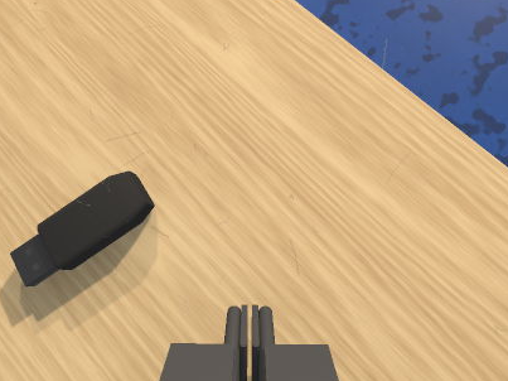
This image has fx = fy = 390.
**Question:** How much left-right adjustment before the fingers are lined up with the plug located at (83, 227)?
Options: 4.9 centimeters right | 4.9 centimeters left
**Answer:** 4.9 centimeters left

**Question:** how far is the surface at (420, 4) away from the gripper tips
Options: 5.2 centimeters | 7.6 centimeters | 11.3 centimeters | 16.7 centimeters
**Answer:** 11.3 centimeters

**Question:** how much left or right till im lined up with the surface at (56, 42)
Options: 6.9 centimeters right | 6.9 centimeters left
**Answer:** 6.9 centimeters left

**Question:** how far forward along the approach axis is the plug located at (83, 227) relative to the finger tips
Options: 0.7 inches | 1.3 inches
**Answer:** 0.7 inches

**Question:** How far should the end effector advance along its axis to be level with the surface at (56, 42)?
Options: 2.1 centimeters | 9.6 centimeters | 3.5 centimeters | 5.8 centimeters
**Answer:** 5.8 centimeters

